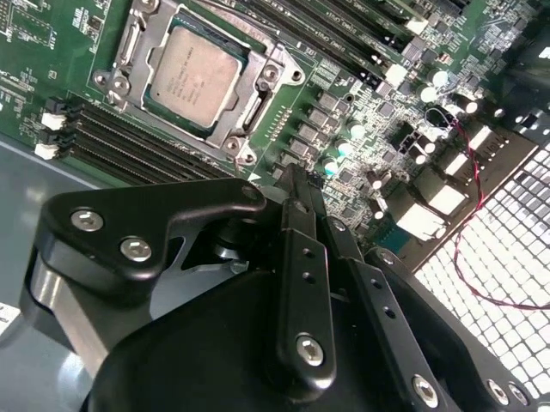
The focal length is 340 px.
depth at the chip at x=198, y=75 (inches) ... 7
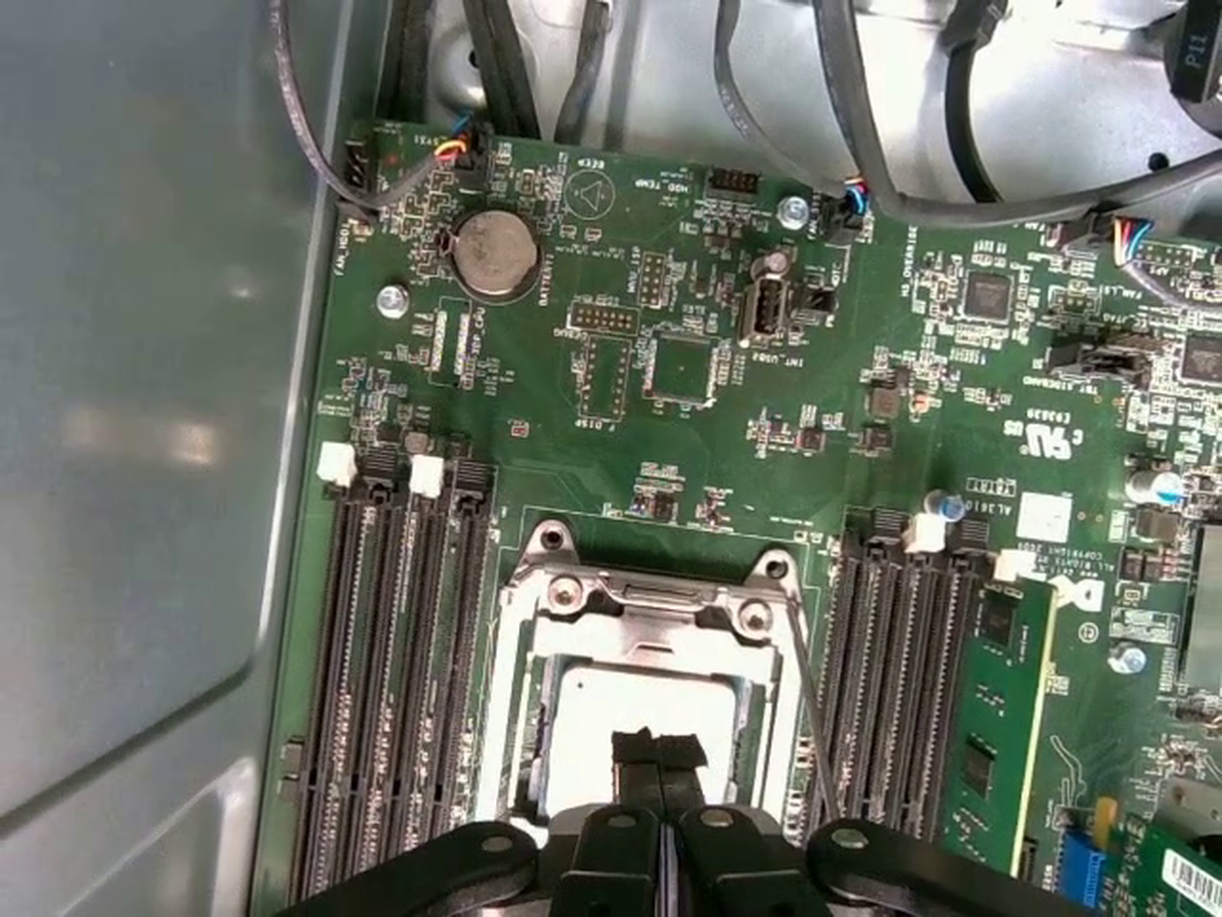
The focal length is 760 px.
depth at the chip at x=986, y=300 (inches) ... 7
